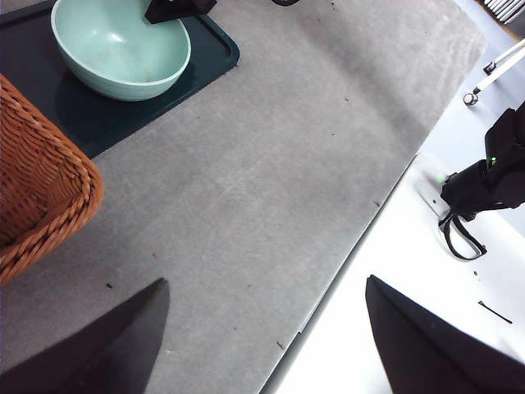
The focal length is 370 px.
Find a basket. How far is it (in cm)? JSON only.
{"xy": [52, 186], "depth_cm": 28.8}
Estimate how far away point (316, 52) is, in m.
0.55
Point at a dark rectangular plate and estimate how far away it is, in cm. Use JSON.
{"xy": [95, 121], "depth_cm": 35.6}
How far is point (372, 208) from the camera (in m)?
0.47
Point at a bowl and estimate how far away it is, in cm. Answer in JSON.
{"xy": [130, 59], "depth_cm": 40.1}
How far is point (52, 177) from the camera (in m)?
0.28
